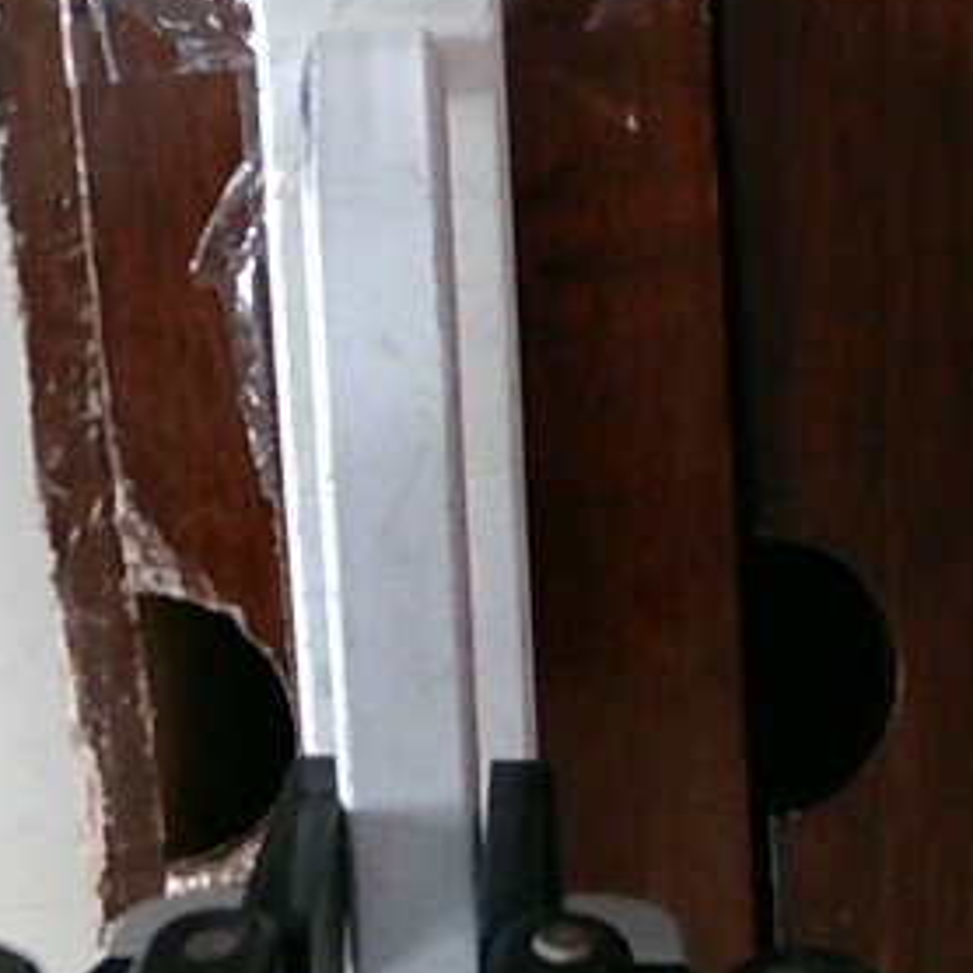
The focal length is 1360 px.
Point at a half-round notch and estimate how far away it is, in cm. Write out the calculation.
Pixel: (204, 719)
Edge pixels: (208, 606), (235, 850)
Size in pixels = sqrt((235 - 208)^2 + (850 - 606)^2) = 245 px
Real size ≈ 3.6 cm
Depth = focal length * real size / size in pixels = 1360 * 3.6 / 245 = 20.0 cm
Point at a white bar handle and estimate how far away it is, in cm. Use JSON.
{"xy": [386, 421], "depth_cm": 14.2}
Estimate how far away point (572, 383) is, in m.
0.18
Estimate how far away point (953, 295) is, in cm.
18.3
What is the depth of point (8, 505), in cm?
19.6
